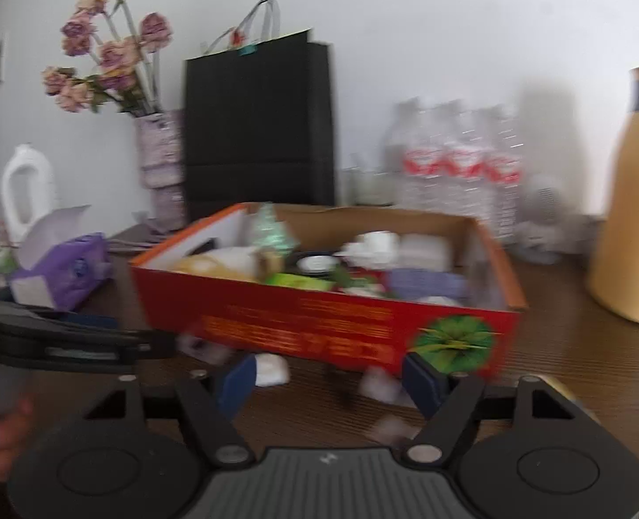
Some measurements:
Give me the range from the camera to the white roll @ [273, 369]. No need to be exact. From where the picture was taken, the white roll @ [273, 369] is about 9 in away.
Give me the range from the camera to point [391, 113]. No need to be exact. From where the picture was taken, point [391, 113] is about 19 in away.
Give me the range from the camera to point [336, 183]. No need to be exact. From where the picture was taken, point [336, 183] is about 22 in away.
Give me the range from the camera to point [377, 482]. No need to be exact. From where the picture was taken, point [377, 482] is about 2 in away.
